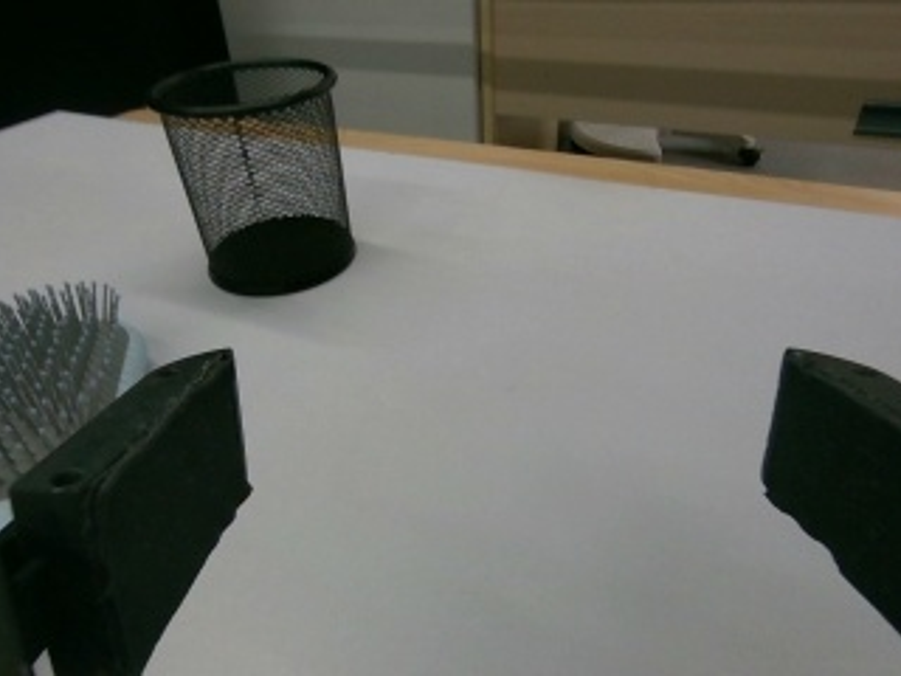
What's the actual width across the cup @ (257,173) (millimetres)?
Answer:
I'd say 77mm.
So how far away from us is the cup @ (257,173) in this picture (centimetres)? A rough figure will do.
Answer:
Roughly 28cm.
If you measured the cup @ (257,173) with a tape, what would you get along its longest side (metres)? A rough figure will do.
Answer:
around 0.12m
